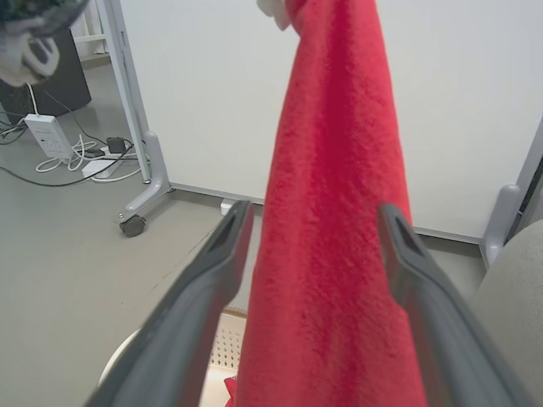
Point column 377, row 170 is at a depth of 107 mm.
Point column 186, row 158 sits 949 mm from the camera.
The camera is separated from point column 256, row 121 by 792 mm.
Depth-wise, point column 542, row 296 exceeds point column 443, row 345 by 246 mm.
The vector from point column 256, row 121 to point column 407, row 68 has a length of 377 mm.
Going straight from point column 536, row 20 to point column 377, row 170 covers 630 mm.
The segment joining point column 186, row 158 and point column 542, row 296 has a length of 876 mm.
